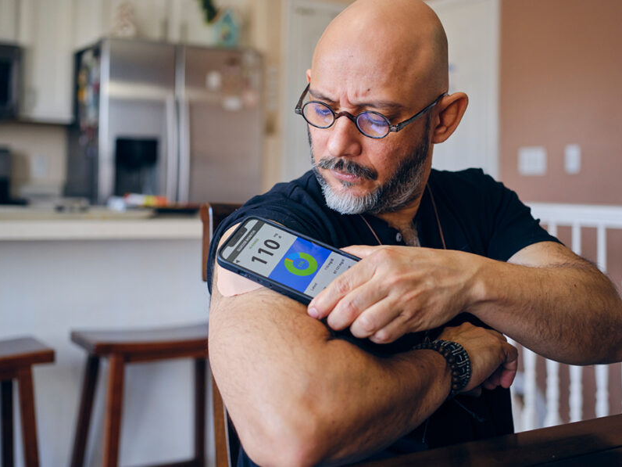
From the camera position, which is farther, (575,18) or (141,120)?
(141,120)

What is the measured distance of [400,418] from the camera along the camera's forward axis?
2.42ft

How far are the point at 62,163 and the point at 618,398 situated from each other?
359 cm

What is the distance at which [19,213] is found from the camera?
2072 mm

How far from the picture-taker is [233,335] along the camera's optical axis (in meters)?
0.74

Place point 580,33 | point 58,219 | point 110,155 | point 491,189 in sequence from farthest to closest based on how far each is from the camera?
point 110,155 > point 580,33 > point 58,219 > point 491,189

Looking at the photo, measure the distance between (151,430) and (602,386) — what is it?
1.53 metres

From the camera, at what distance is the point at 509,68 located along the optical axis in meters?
3.52

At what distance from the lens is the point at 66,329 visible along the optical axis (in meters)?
2.08

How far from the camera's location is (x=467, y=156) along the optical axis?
379cm

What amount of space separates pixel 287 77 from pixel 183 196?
107 cm

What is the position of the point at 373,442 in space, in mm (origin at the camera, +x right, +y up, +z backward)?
(70, -232, -716)

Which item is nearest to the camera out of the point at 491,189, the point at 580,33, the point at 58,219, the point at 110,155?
the point at 491,189

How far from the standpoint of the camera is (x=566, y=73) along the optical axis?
10.4ft

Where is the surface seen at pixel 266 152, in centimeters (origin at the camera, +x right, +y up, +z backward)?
(-29, 53, -420)

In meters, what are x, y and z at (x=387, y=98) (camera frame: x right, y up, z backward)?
(0.11, 0.19, -0.93)

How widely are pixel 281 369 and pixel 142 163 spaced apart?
3318 mm

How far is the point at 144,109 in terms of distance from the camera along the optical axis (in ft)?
12.2

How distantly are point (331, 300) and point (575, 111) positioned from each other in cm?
279

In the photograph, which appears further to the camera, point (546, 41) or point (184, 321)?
point (546, 41)

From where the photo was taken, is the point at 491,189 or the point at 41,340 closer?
the point at 491,189

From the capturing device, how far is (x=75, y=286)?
6.89ft

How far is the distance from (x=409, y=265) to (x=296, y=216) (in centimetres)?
22
